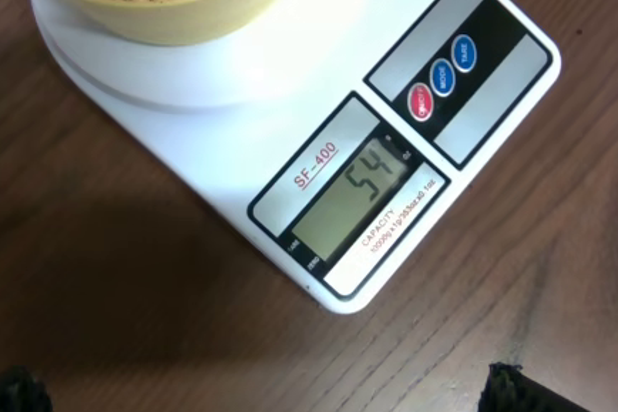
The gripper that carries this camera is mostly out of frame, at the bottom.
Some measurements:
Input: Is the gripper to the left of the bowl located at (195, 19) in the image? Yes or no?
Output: no
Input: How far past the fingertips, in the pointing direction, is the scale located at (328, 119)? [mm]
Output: Approximately 118 mm.
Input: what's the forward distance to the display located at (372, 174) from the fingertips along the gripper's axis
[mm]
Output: 108 mm forward.
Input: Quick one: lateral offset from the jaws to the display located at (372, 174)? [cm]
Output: 4.3 cm right, approximately.
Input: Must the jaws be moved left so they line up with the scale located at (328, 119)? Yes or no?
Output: no
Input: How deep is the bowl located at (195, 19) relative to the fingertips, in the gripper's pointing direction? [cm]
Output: Approximately 9.3 cm.
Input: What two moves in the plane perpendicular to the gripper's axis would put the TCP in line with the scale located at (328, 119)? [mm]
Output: Go 25 mm right and 31 mm up.
